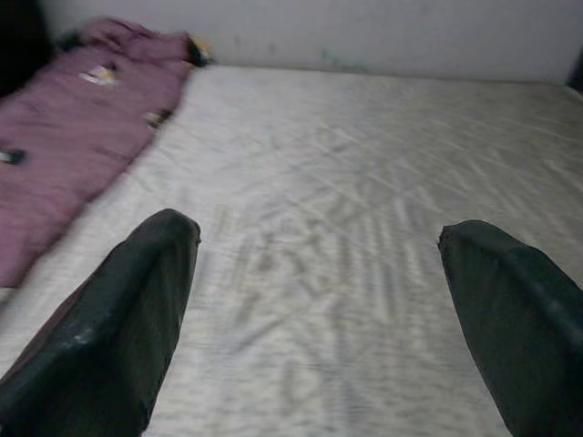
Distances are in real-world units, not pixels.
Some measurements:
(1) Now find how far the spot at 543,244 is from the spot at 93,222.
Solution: ~77.8 cm
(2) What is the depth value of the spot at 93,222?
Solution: ~63.4 cm
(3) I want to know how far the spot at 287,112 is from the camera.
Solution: ~101.6 cm
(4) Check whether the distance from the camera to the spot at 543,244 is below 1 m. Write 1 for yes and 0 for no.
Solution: 1
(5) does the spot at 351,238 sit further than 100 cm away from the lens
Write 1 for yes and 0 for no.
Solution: 0
